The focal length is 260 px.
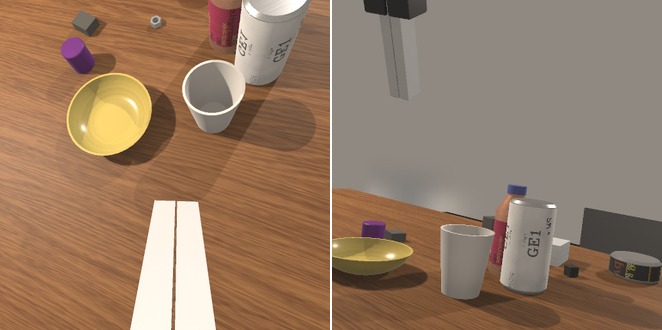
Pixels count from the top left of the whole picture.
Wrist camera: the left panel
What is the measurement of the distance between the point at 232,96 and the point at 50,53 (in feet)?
1.074

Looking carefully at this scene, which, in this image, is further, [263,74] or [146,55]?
[146,55]

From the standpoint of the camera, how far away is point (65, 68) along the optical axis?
17.20 inches

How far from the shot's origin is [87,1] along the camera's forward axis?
0.466 m

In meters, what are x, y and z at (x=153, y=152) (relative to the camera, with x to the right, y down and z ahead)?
(-0.016, -0.018, 0.371)

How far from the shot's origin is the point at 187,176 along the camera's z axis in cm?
35.3

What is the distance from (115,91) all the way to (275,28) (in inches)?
9.13

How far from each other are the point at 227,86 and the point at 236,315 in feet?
0.893

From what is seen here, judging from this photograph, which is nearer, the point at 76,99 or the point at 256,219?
the point at 256,219

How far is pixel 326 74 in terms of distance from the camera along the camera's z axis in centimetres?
35.5

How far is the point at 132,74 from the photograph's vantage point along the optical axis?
0.410 metres

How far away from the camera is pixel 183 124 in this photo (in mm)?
374

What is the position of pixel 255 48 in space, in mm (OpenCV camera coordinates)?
(104, -132, 298)

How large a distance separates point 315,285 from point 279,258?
0.045m

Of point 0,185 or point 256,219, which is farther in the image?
point 0,185

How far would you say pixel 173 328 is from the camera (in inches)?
12.20

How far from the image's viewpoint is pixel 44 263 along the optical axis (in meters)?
0.358
